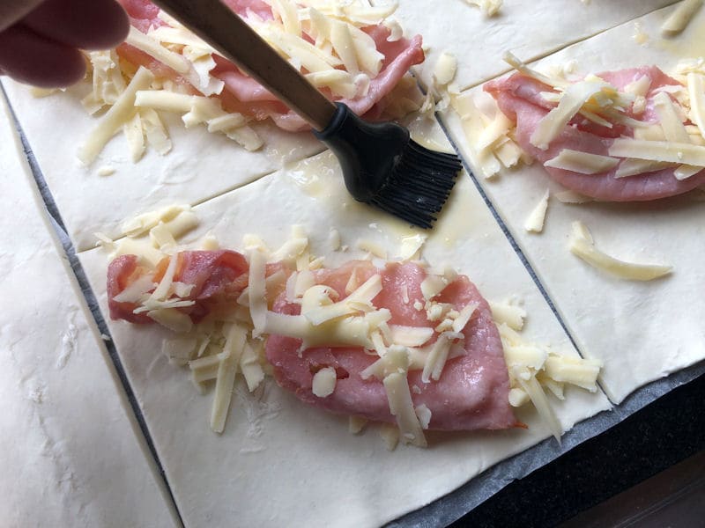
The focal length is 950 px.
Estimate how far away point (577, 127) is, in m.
0.367
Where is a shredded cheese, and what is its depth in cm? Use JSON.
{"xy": [608, 261], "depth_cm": 36.0}
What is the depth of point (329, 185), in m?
0.380
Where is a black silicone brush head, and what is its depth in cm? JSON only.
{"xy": [389, 168], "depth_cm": 36.9}
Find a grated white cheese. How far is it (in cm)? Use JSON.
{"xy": [226, 377], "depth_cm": 35.0}
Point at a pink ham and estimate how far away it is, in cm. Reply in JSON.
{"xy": [368, 399], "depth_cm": 34.0}
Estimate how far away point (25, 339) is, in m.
0.360
